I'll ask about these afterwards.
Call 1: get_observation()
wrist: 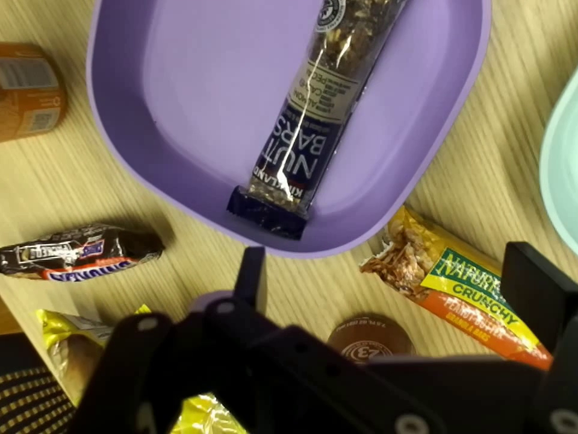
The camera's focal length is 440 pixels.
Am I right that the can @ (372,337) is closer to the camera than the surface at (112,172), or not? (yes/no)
yes
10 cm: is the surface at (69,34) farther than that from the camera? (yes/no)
yes
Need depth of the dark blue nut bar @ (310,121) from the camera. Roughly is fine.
22 cm
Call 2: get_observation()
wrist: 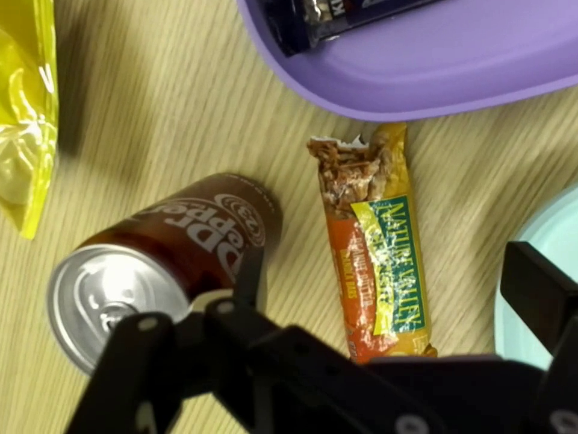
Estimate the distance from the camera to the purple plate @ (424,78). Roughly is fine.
19 cm
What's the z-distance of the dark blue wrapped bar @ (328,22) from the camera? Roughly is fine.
18 cm
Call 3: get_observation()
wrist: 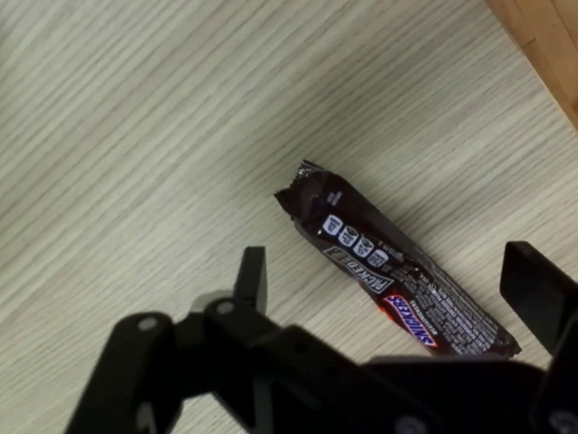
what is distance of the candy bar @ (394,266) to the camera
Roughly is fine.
20 cm
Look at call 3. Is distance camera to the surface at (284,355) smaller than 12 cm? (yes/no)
yes
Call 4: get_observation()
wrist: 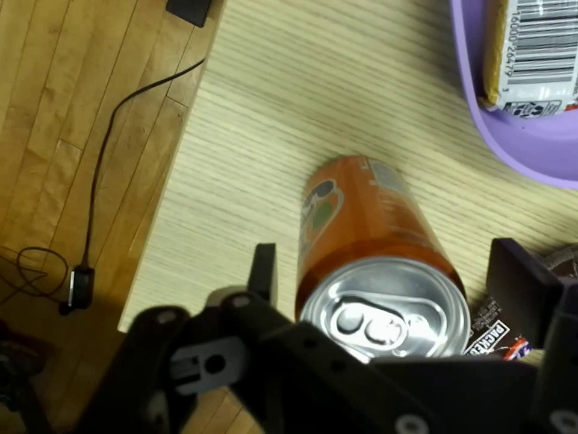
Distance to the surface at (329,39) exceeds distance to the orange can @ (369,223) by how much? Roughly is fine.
5 cm
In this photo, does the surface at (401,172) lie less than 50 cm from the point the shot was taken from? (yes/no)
yes
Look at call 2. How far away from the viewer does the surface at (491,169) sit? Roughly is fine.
20 cm
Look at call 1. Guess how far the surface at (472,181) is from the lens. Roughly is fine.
23 cm
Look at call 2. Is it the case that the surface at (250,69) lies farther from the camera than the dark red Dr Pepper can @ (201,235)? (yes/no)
yes
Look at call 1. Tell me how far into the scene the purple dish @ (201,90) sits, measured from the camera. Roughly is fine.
25 cm
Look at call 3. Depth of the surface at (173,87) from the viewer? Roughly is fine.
20 cm
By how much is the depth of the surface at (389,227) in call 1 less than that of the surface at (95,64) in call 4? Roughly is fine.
69 cm
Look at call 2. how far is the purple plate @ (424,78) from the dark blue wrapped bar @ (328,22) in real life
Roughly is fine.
5 cm
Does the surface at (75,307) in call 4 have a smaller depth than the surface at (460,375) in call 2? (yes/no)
no
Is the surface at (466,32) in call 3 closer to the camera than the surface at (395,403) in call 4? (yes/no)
no
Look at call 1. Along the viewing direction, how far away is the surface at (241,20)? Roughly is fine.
24 cm
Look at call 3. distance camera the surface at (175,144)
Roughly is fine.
21 cm
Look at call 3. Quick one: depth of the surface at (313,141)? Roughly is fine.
21 cm
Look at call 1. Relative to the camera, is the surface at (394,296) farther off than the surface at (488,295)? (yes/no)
yes
